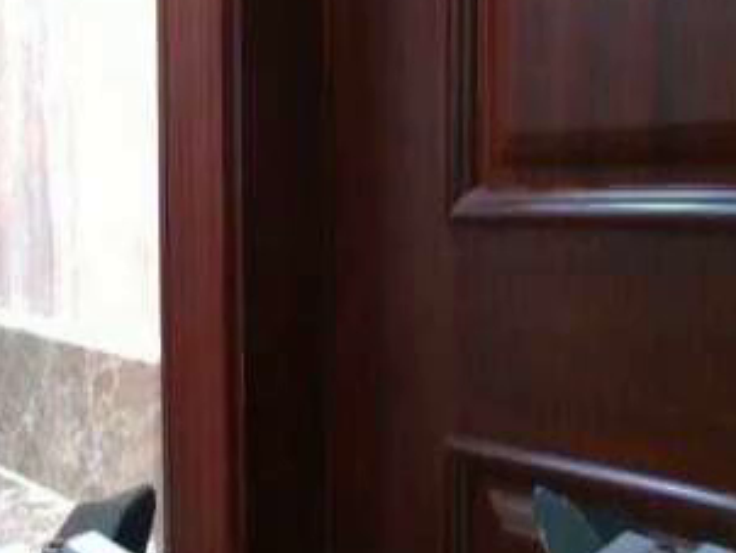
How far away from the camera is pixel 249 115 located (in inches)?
23.36

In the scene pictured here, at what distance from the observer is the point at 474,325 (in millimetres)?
588

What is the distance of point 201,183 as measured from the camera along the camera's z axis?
1.929 feet

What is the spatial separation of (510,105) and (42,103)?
45.9 centimetres

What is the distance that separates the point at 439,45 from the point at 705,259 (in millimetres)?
216

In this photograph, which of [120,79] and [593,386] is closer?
[593,386]

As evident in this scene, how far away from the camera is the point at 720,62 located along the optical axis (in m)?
0.485

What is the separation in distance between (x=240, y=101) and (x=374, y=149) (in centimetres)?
11.3

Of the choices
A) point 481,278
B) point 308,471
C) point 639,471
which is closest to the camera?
point 639,471

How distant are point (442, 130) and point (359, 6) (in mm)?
109

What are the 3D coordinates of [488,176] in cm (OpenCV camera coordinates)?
(8.6, -5.5, 58.0)

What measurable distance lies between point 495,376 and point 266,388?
0.572 ft

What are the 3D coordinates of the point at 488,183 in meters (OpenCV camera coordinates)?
(0.086, -0.051, 0.580)

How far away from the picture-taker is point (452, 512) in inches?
23.86

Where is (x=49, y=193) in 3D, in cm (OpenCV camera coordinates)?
(-30.6, -6.1, 74.6)

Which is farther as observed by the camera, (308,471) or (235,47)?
(308,471)

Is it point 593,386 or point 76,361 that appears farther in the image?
point 76,361

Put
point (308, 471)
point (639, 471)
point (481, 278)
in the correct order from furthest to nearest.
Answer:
1. point (308, 471)
2. point (481, 278)
3. point (639, 471)

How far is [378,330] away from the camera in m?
0.637

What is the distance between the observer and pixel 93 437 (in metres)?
0.685

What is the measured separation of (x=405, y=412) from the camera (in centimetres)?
62.5

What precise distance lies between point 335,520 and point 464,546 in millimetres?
119

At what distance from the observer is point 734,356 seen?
48.8 centimetres
